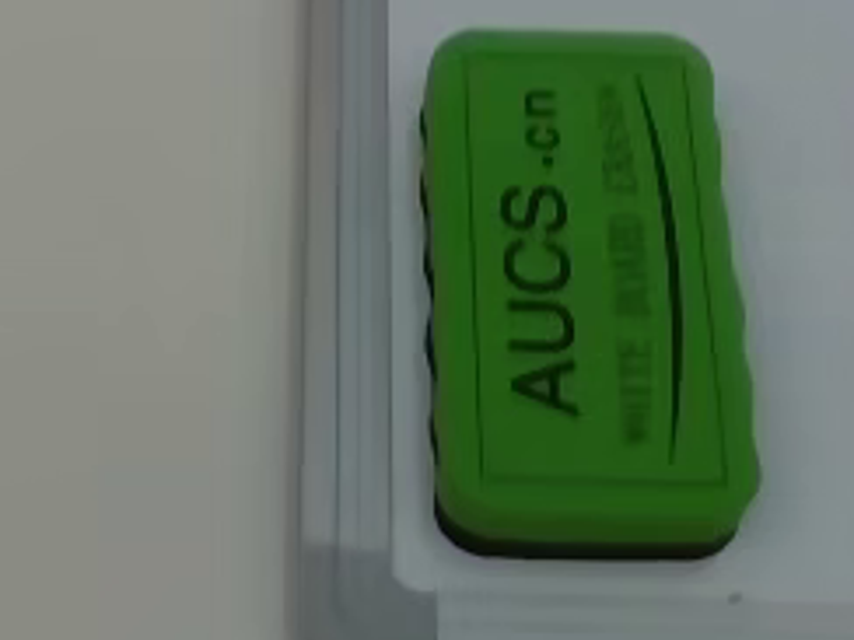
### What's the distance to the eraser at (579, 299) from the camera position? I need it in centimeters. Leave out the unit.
40.1

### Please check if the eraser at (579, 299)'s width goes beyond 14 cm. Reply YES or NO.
NO

